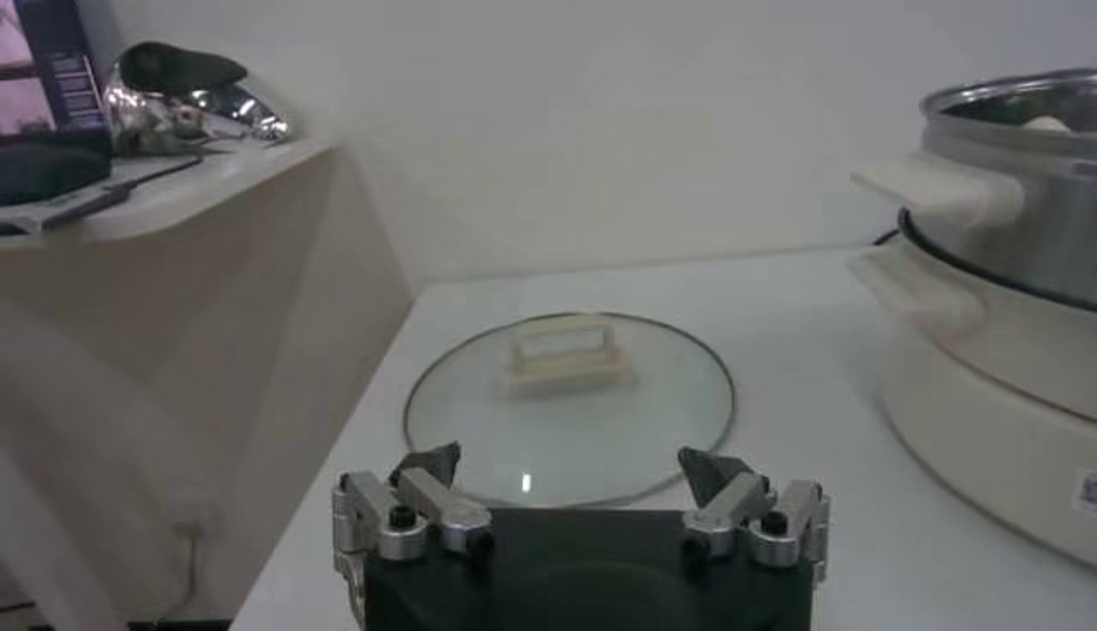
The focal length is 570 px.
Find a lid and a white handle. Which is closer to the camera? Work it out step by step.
Lid: at (571, 405), depth ≈ 47.6 cm
White handle: at (926, 189), depth ≈ 28.0 cm
Comparison: 28.0 < 47.6
Answer: white handle
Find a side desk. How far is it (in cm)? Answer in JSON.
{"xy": [156, 187], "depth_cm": 43.8}
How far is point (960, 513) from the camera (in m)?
0.342
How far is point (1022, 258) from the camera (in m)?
0.268
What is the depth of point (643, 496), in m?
0.384
